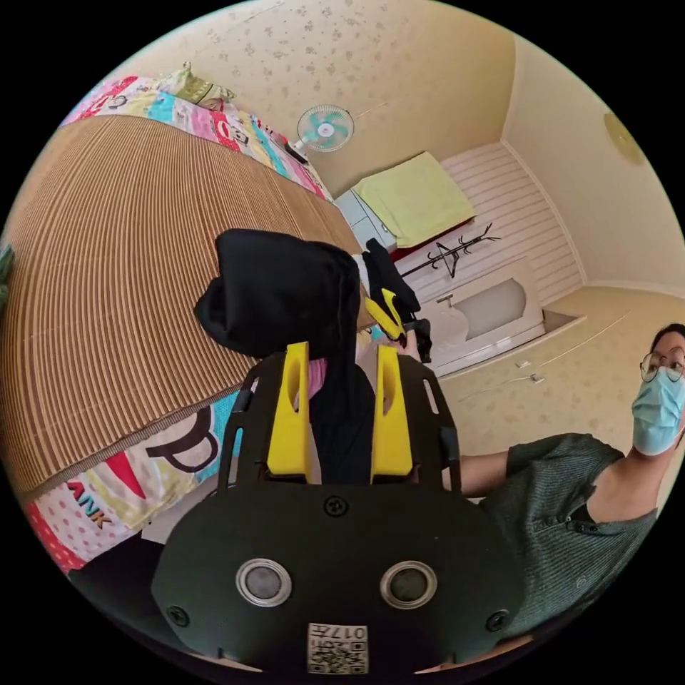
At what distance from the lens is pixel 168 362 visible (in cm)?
20.1

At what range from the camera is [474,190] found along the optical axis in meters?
1.755

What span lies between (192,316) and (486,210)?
3.024 metres

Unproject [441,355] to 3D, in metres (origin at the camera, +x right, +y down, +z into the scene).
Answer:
(1.269, 0.074, 2.502)

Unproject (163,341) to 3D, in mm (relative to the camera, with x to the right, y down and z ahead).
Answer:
(-244, -12, 205)

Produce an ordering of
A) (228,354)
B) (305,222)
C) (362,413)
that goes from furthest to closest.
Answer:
(305,222)
(362,413)
(228,354)

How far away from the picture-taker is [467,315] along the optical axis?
222.7 centimetres

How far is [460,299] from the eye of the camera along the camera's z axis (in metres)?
2.206

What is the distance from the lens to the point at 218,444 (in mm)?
217

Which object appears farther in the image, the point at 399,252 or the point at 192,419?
the point at 399,252

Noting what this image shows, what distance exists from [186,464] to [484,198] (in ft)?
10.604

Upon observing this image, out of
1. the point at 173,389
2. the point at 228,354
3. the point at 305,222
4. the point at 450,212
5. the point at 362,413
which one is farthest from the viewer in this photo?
the point at 450,212

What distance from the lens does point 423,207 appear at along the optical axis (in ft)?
6.185

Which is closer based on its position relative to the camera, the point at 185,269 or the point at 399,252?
the point at 185,269

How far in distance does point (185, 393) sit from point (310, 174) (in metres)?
1.632

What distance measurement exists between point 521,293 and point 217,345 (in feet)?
9.536

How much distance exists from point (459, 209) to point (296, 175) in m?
1.904

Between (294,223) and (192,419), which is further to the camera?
(294,223)

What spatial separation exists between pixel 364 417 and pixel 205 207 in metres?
0.666

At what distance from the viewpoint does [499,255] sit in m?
1.853

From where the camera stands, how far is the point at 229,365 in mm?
278

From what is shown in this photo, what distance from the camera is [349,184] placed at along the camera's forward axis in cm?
198.1

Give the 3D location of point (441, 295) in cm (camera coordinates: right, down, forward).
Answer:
(119.4, -68.4, 230.0)
